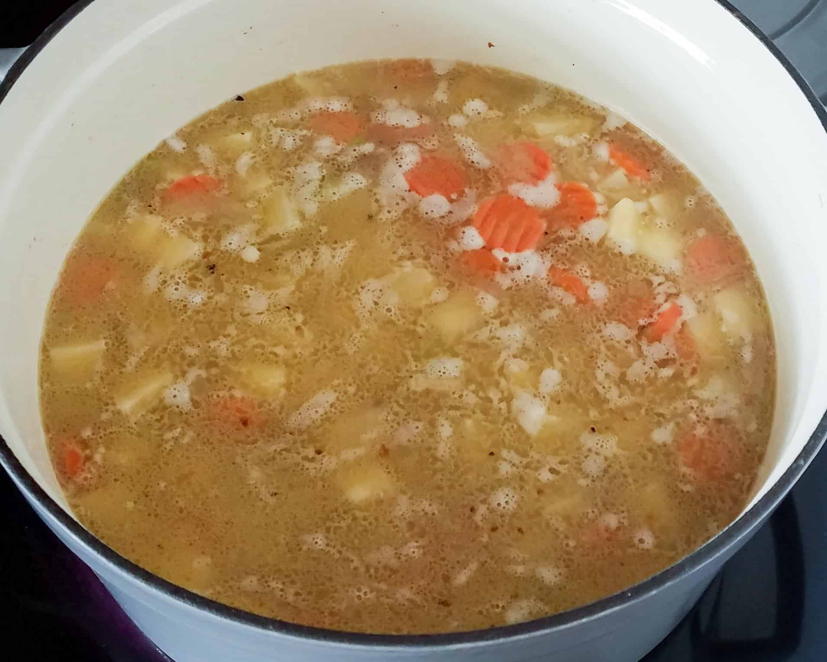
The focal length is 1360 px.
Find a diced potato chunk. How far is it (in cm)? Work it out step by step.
Pixel: (161, 242)
Edge pixels: (129, 226), (194, 258)
Size in pixels = √((194 − 129)² + (258 − 226)²) = 72 px
Actual size ≈ 2.3 cm
Depth = focal length × actual size ÷ size in pixels = 1360 × 2.3 ÷ 72 = 43.4 cm
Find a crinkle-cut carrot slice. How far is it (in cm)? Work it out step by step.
Pixel: (508, 223)
Edge pixels: (476, 213), (542, 235)
Size in pixels = √((542 − 476)² + (235 − 213)²) = 70 px
Actual size ≈ 2.2 cm
Depth = focal length × actual size ÷ size in pixels = 1360 × 2.2 ÷ 70 = 42.7 cm
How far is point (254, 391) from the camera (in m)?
0.399
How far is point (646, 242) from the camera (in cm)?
43.5
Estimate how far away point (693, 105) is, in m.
0.432
